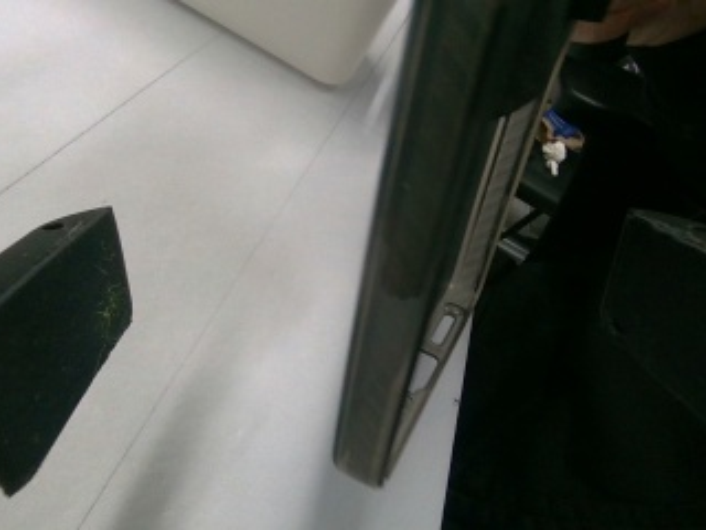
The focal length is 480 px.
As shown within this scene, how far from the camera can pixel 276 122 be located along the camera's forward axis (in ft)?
0.88

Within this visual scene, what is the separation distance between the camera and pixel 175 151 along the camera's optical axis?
0.22 m

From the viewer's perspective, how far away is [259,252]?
20.9cm

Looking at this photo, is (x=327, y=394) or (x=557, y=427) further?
(x=557, y=427)

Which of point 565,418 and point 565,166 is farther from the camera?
point 565,166

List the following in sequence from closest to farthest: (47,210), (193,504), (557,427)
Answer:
(193,504) < (47,210) < (557,427)

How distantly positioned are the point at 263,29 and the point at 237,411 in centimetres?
23.1

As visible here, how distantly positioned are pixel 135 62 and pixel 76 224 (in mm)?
212

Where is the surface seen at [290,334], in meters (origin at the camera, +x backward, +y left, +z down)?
(-0.192, 0.025, 0.028)

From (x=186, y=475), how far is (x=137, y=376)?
0.119 feet

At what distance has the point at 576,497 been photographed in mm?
215

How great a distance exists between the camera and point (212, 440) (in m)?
0.16

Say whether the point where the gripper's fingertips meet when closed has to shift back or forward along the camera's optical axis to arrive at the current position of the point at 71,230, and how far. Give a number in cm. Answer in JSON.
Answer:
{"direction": "back", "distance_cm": 3.5}

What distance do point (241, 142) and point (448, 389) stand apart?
158 mm

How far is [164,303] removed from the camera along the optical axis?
0.18 metres

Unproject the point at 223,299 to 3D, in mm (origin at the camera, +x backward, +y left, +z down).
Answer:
(-188, 51, 14)

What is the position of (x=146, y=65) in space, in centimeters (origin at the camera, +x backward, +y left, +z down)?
(-25.0, 11.0, -10.7)

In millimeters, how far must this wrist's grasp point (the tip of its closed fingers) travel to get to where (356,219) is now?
142

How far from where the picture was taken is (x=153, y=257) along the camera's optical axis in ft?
0.61

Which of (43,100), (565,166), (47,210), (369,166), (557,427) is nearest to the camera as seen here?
(47,210)

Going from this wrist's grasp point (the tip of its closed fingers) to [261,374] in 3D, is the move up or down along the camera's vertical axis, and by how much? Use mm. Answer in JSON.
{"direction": "down", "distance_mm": 45}

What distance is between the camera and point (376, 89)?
33.7 cm

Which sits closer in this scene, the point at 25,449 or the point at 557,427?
the point at 25,449

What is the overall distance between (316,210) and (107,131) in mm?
103

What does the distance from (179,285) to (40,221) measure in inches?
2.21

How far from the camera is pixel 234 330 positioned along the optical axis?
0.599 ft

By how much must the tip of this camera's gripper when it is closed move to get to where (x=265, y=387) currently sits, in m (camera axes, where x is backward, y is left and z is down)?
(-0.067, 0.033, 0.050)
